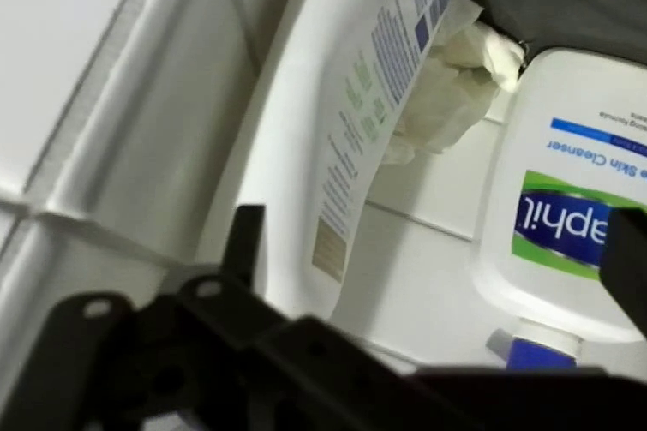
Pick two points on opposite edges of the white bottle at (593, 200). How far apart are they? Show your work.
Actual span: about 13.0 cm
Opposite edges: (558, 329), (632, 63)
Span in the image = sqrt((632 - 558)^2 + (329 - 63)^2) = 276 px
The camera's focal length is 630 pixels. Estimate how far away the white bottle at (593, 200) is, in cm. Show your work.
Distance = focal length * actual span / span in the image = 630 * 13.0 / 276 = 29.7 cm
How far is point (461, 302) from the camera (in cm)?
33.4
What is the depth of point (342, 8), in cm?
19.4
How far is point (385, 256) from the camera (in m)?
0.341
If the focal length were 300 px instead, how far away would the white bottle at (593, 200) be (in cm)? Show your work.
Distance = focal length * actual span / span in the image = 300 * 13.0 / 276 = 14.1 cm
